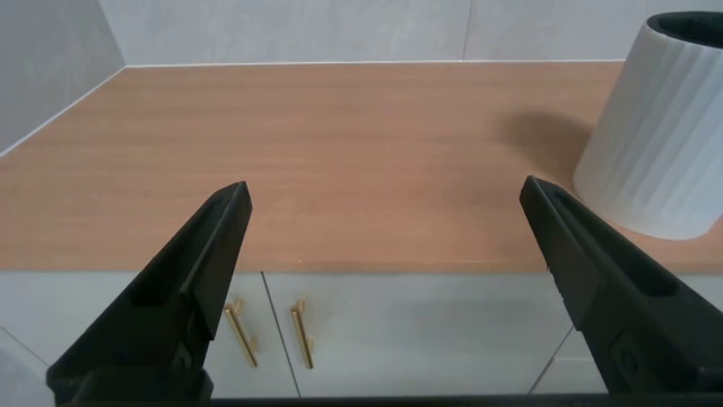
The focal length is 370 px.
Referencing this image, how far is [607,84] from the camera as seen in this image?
742mm

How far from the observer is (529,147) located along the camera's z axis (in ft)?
1.849

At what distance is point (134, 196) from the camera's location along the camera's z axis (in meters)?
0.474

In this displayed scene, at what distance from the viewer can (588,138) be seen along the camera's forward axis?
580mm

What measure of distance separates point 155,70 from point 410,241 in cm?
76.3

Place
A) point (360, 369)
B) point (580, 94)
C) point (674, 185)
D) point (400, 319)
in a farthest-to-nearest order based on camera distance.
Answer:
point (580, 94), point (360, 369), point (400, 319), point (674, 185)

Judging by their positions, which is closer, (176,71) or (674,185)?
(674,185)

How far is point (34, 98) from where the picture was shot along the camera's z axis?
24.69 inches

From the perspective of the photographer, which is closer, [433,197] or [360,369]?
[433,197]

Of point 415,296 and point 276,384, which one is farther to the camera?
point 276,384

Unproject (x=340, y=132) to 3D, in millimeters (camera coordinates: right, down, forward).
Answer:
(-34, -122, 598)

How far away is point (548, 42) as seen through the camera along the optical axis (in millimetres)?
814

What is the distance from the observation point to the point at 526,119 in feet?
2.093

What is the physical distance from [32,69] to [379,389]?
2.703 feet

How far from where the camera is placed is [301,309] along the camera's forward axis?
0.435 m

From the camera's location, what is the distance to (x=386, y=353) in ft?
1.761

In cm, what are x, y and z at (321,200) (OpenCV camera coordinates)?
(-5.0, -0.8, 46.5)

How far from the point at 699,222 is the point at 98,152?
797 mm

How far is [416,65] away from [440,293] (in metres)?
0.606

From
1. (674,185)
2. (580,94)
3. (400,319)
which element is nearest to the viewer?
(674,185)

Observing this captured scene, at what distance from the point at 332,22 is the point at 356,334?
0.651m

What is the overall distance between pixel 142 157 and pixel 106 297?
0.221 m

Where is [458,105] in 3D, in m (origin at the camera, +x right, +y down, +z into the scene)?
(0.180, -0.189, 0.678)
